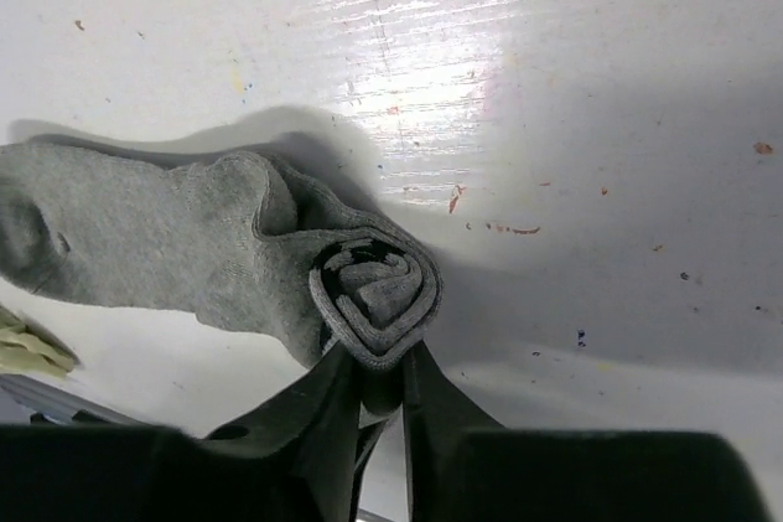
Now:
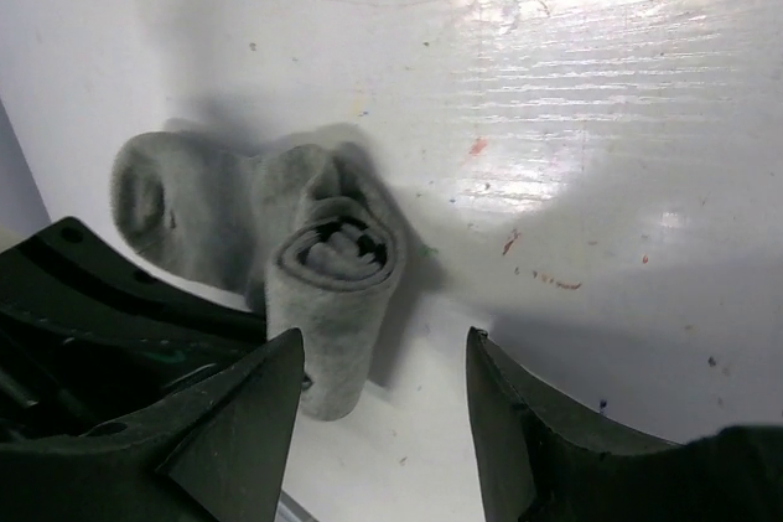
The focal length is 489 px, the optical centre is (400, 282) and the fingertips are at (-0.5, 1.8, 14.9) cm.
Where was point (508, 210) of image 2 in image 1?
[446, 166]
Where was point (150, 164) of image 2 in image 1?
[9, 184]
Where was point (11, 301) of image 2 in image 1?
out of view
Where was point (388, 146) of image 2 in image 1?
[290, 119]
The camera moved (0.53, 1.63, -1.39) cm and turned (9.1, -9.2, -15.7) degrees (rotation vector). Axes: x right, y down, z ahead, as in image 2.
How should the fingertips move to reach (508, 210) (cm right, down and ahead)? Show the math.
Same point in image 1: (446, 166)
Lens distortion: small
Without the rotation = (446, 166) rotated by (-9.1, 9.2, 15.7) degrees = (544, 270)
Parallax in y = 270 - 210 = 60 px
Pixels from centre = 270 - 282 = -12 px
Depth = (focal length × move down - pixels from centre × move ahead) / parallax = (489 × 1.63 - (-12) × (-1.39)) / 60 = (797.07 - 16.68) / 60 = 780.39 / 60 = 13.0 cm
Right of the camera = (x - centre x) × depth / focal length = (508 - 400) × 13.0 / 489 = 2.9 cm
Down from the camera = (y - centre y) × depth / focal length = (210 - 282) × 13.0 / 489 = -1.9 cm
From the fingertips = (right, down, depth) - fingertips = (2.9, -1.9, 13.0) - (-0.5, 1.8, 14.9) = (3.4, -3.7, -1.9) cm
Between the fingers? no
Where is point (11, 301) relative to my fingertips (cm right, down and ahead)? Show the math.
Same point in image 1: out of view, so can't triangulate
Depth by eye ≈ 16.7 cm
Right of the camera ≈ -13.5 cm
Down from the camera ≈ 0.7 cm
From the fingertips = (right, down, depth) - fingertips = (-13.5, 0.7, 16.7) - (-0.5, 1.8, 14.9) = (-13.0, -1.1, 1.8) cm
Between the fingers? no
